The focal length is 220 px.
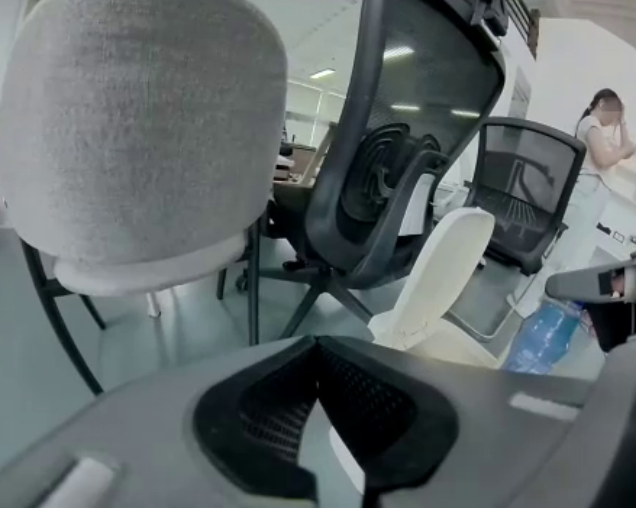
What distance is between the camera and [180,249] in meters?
0.24

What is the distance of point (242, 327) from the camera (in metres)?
0.78

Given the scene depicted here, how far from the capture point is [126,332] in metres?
0.60

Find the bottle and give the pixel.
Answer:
[546,335]

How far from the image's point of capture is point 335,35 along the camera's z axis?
2629 millimetres

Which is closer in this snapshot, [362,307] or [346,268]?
[346,268]

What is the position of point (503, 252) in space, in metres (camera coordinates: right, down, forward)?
(0.841, 0.011, 0.832)

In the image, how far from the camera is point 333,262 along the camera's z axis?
1.640 ft

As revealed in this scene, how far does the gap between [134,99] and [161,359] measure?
736mm

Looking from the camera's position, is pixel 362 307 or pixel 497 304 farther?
pixel 497 304

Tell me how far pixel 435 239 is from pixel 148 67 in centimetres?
31.6

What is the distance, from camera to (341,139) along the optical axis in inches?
15.56

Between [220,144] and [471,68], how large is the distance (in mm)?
575

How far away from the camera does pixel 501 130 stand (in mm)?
696

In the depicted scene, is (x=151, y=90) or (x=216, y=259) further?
(x=216, y=259)

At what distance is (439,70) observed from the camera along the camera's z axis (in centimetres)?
33.3

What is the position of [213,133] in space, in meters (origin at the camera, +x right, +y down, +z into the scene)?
(-0.099, -0.112, 0.177)

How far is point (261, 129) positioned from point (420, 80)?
0.37m

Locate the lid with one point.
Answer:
(439, 271)
